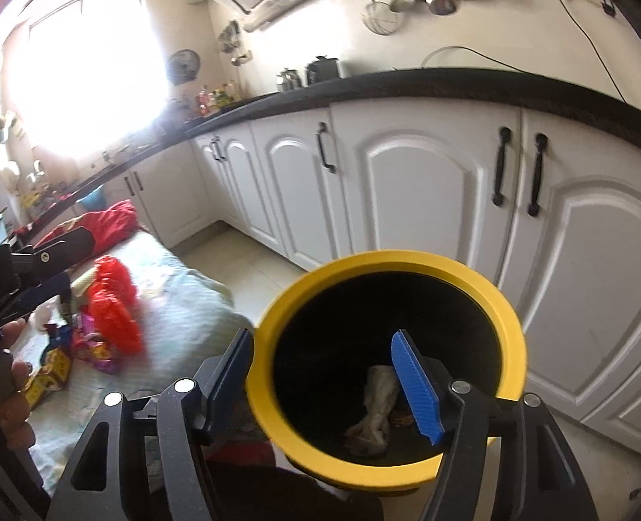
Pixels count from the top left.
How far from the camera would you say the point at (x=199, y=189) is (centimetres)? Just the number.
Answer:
150
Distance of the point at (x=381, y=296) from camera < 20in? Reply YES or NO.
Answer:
YES
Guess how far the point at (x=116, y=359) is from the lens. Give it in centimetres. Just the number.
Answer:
18
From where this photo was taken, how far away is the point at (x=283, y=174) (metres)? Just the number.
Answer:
0.79
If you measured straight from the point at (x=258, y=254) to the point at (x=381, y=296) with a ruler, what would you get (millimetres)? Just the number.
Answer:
1121
